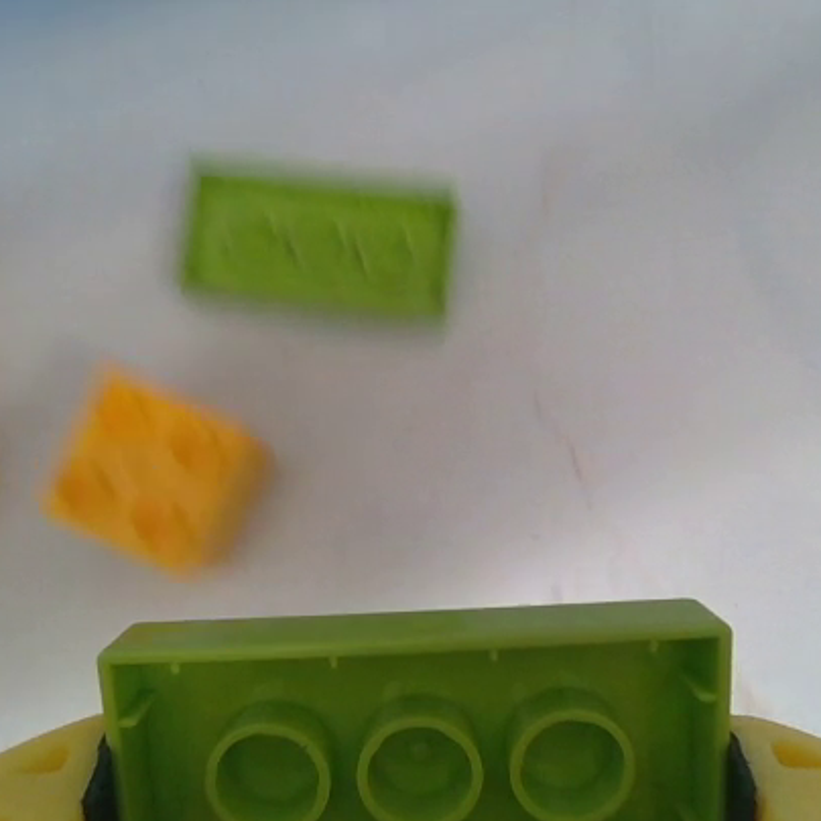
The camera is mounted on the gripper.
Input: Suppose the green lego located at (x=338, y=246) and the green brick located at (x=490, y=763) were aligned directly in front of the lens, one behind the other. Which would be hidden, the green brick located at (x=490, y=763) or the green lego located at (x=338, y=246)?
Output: the green lego
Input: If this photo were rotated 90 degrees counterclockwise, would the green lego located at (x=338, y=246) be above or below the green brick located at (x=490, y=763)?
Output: below
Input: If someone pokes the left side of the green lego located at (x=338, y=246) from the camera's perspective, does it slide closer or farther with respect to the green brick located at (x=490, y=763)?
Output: closer
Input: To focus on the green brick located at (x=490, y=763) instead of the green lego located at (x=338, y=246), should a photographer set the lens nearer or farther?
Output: nearer
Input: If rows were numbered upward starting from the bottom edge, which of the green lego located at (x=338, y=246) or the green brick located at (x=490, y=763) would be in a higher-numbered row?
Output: the green lego
